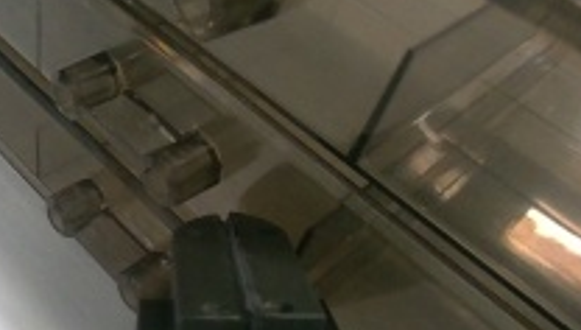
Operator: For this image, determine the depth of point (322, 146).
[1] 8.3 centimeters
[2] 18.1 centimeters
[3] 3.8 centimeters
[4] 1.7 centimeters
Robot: [1]
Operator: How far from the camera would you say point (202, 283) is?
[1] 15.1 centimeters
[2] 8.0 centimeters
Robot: [2]
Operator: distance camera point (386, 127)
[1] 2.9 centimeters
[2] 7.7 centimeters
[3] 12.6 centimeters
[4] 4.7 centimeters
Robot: [2]
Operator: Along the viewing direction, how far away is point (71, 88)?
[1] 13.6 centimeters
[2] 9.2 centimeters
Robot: [2]
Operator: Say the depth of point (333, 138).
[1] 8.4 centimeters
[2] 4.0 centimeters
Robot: [1]
